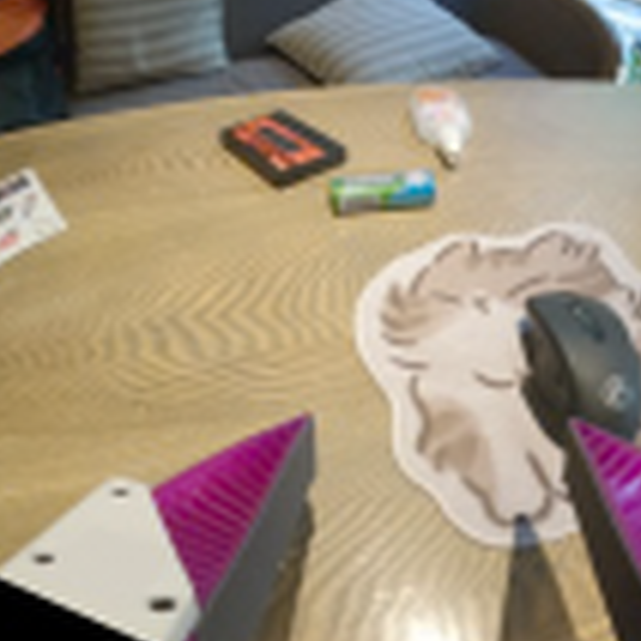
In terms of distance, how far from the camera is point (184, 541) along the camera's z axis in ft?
0.33

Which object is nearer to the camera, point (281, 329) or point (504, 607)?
point (504, 607)

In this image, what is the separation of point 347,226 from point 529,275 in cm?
14.9

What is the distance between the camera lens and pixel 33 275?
397 mm

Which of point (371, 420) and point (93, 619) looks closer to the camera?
point (93, 619)

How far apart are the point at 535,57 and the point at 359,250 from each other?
1.21 meters

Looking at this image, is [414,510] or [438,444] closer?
[414,510]

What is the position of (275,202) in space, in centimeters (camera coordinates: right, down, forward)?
(-4.1, -10.1, 45.4)

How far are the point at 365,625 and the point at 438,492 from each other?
82 mm

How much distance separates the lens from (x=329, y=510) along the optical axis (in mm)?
259

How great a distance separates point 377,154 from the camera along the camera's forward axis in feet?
1.67

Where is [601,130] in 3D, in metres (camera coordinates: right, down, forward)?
(0.336, -0.228, 0.546)

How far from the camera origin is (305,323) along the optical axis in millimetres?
351

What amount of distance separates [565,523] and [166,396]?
235mm

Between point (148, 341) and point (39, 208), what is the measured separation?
23.6 cm

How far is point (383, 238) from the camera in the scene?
16.16 inches

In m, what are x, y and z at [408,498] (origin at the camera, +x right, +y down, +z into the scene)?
(0.041, 0.093, 0.260)

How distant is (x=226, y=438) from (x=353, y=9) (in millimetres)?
1288

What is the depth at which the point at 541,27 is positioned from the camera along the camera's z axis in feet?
3.94

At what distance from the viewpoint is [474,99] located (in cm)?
60.5

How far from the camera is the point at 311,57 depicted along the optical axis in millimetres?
1209

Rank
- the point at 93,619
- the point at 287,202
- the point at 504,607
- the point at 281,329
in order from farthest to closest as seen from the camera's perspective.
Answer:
1. the point at 287,202
2. the point at 281,329
3. the point at 504,607
4. the point at 93,619

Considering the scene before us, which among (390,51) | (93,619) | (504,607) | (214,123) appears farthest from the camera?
(390,51)
